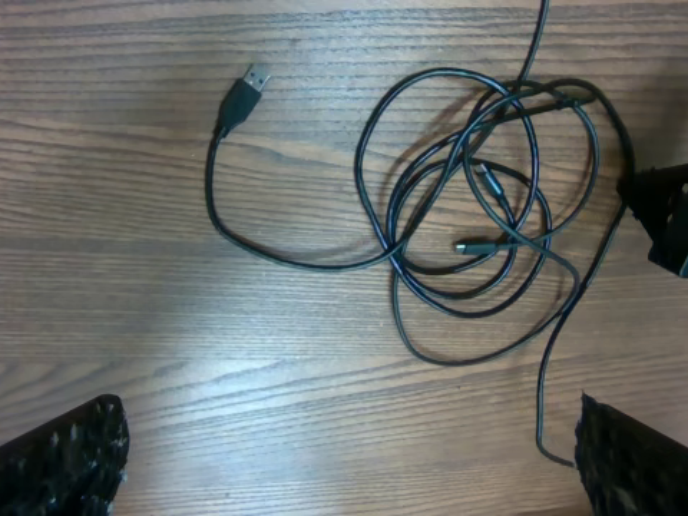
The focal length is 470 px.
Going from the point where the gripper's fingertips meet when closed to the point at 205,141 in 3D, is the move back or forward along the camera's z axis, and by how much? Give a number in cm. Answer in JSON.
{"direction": "forward", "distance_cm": 20.0}

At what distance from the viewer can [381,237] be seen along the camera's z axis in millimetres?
334

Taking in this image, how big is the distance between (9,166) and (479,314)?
13.15 inches

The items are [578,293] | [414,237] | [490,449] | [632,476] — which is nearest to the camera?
[632,476]

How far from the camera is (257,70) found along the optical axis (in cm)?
28.6

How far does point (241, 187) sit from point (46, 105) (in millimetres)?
119

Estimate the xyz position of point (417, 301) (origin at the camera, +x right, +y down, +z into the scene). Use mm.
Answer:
(57, 34, 359)

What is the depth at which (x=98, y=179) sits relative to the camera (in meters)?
0.293

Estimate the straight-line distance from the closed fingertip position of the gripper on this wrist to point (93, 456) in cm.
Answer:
4.8

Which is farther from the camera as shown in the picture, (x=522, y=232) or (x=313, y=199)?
(x=522, y=232)

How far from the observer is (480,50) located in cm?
30.4

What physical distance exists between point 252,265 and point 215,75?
12.5 centimetres

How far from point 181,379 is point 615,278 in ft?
1.176

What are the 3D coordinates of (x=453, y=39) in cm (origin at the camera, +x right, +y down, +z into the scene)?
(7.1, -14.1, 29.8)

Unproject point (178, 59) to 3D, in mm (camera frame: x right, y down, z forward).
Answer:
(-98, -118, 278)

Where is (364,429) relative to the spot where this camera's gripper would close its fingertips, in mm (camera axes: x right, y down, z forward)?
(16, 111, 297)

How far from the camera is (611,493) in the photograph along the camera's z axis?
0.271ft

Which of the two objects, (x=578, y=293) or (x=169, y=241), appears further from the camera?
(x=578, y=293)

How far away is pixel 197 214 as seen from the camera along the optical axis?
31.0 centimetres

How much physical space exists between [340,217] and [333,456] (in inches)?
8.28

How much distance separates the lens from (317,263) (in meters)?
0.335

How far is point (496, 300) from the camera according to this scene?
371 millimetres

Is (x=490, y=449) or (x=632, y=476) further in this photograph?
(x=490, y=449)

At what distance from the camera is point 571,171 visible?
1.126 ft

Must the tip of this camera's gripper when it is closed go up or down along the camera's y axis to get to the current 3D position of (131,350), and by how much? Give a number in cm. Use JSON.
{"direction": "down", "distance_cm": 3.2}

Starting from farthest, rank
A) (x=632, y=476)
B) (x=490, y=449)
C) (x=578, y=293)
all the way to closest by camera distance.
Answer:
1. (x=490, y=449)
2. (x=578, y=293)
3. (x=632, y=476)

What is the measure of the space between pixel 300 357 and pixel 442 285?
122mm
